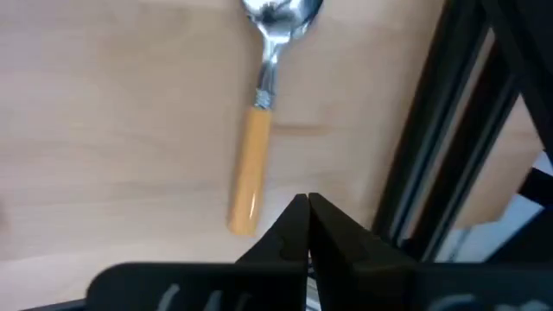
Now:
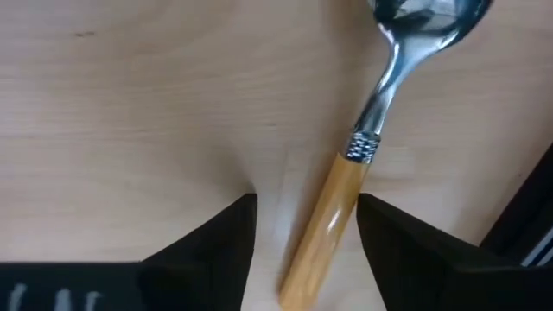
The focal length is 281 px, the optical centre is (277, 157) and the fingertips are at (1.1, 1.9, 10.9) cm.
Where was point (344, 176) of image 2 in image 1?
[255, 120]
